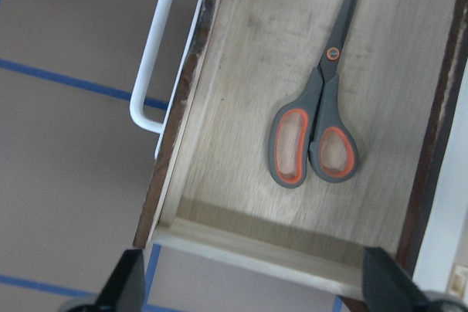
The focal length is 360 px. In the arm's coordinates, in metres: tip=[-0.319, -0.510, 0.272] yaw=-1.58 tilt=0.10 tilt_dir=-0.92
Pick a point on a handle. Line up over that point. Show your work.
Handle: at (293, 119)
Going straight down, the gripper lands at: (223, 186)
Offset right in the image ≈ 0.060 m
Offset up in the image ≈ 0.059 m
Image right, in the arm's axes = (cos(yaw), sin(yaw)) = (cos(-1.58), sin(-1.58)) = (-0.009, -1.000)
Image up, in the arm's axes = (-sin(yaw), cos(yaw)) = (1.000, -0.009)
Move = offset right · image right + offset up · image up = 0.060 · (-0.009, -1.000) + 0.059 · (1.000, -0.009) = (0.058, -0.061) m
New position = tip + move = (-0.319, -0.510) + (0.058, -0.061) = (-0.261, -0.571) m
Length of the move = √(0.058² + (-0.061)²) = 0.084 m
Lined up before moving (within 0.02 m)? 0.084 ≥ 0.02, so no
